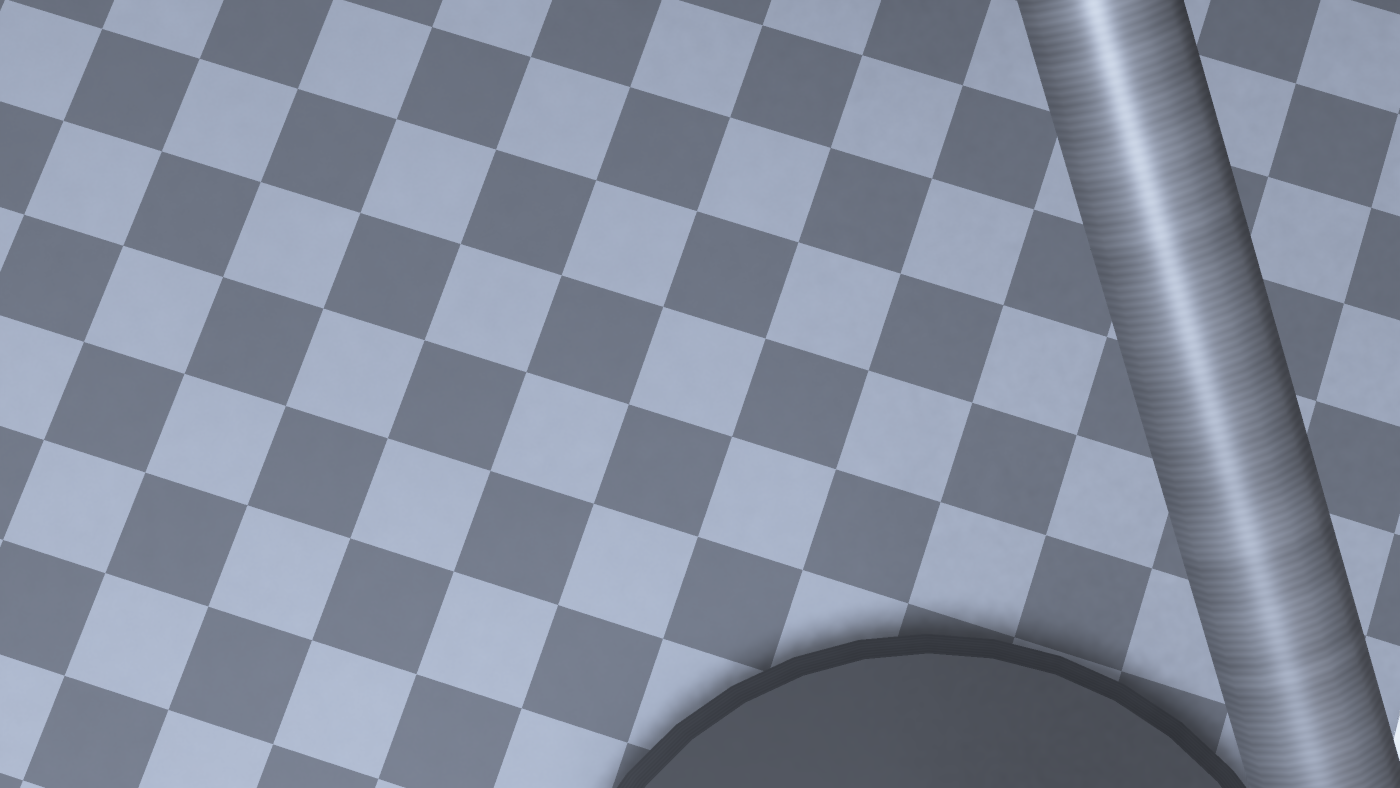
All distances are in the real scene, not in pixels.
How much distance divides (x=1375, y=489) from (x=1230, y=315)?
417 millimetres

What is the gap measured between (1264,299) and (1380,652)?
0.406 metres

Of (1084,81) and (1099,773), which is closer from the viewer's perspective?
(1084,81)

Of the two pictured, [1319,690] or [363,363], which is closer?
[1319,690]

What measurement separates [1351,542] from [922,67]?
0.132m

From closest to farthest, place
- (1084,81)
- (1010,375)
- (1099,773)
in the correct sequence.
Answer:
1. (1084,81)
2. (1099,773)
3. (1010,375)

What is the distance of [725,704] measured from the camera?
0.613m

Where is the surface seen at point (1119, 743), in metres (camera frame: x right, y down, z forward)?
(0.079, 0.066, 0.608)

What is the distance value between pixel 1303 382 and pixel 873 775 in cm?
12.4

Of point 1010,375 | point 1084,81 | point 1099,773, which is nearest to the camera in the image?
point 1084,81

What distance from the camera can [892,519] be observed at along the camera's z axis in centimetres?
64.2

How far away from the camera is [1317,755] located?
0.808 feet

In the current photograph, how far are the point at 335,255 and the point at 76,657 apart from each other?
0.097 m

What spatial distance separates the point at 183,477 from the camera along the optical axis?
2.119ft

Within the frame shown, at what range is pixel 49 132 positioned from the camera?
66.9 cm

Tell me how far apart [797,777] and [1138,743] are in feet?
0.213

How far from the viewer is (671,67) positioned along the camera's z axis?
672 millimetres

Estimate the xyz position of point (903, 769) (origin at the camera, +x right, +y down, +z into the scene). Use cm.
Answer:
(3.8, 7.1, 60.7)

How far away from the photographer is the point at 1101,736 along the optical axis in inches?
23.95

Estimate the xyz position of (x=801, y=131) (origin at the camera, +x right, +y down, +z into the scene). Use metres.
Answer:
(0.021, -0.055, 0.668)

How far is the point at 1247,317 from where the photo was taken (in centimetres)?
24.0

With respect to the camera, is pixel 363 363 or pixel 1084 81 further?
pixel 363 363

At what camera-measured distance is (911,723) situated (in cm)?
60.9
